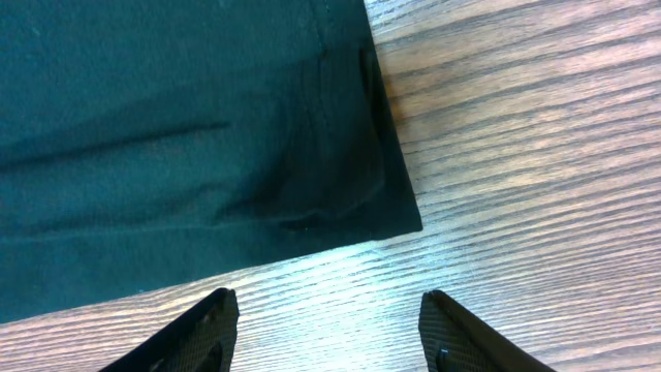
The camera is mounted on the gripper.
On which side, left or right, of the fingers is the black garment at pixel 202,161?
left
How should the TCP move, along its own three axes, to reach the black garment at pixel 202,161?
Left by 53 millimetres, then up by 21 millimetres, then forward by 60 millimetres.
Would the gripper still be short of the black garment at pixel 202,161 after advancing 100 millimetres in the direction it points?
No.
